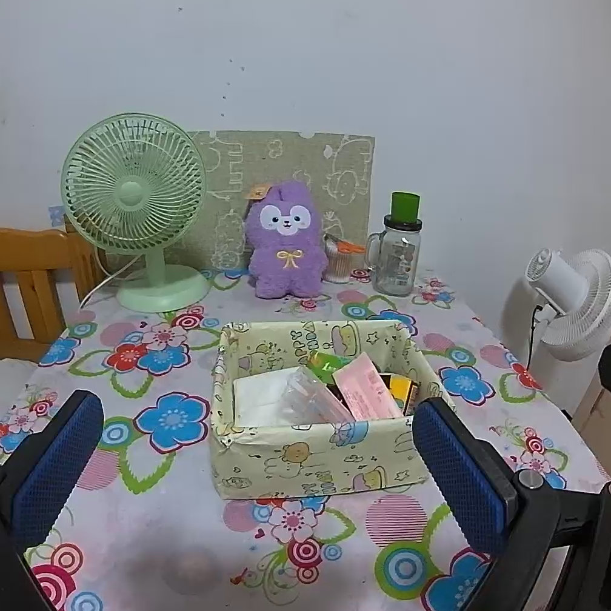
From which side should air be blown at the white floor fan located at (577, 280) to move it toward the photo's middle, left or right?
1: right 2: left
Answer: 1
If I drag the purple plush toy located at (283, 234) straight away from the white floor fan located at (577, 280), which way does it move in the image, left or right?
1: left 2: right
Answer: 1
